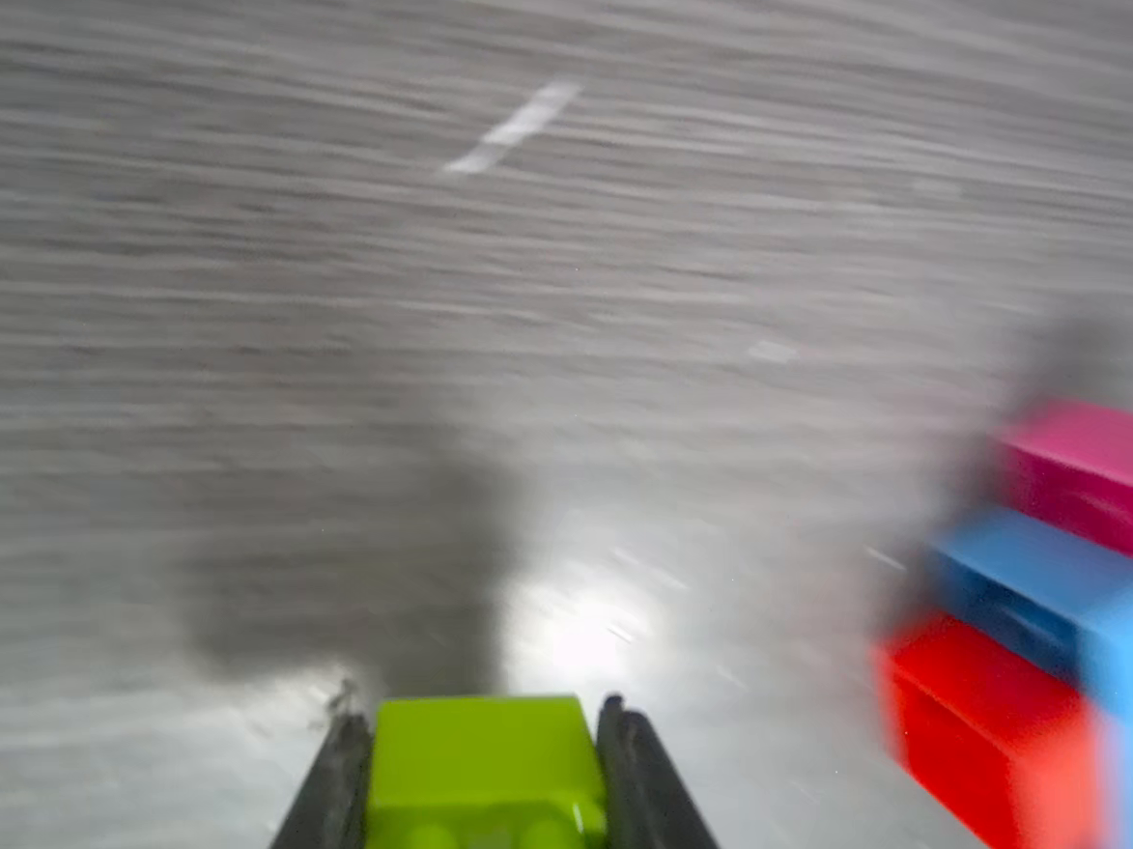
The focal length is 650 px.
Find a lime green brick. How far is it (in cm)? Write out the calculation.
Location: (483, 818)
Opposite edges: (366, 843), (605, 843)
Span in pixels = 605 - 366 = 239 px
True span ≈ 2.8 cm
Distance from the camera = focal length · true span / span in pixels = 650 · 2.8 / 239 = 7.6 cm
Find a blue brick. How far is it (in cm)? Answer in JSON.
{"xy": [1082, 609], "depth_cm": 11.6}
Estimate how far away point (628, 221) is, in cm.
10.8
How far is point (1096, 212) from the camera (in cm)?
13.2
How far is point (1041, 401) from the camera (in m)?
0.14
